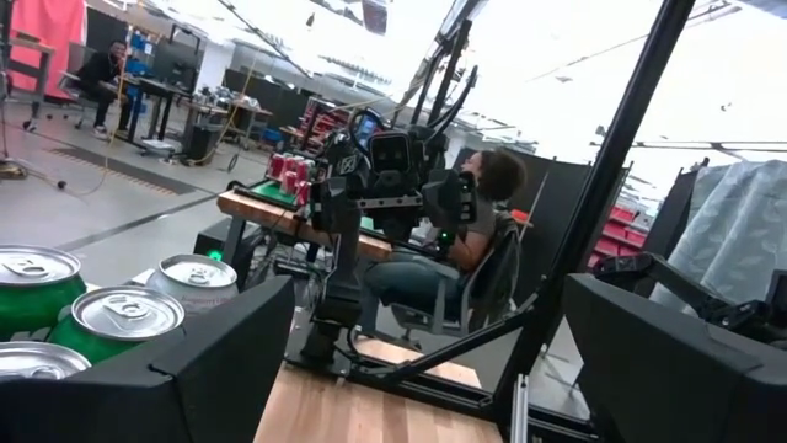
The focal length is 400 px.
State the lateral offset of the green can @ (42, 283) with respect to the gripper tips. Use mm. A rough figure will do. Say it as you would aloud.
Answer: left two hundred five millimetres
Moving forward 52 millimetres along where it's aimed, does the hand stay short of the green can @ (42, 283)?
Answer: yes
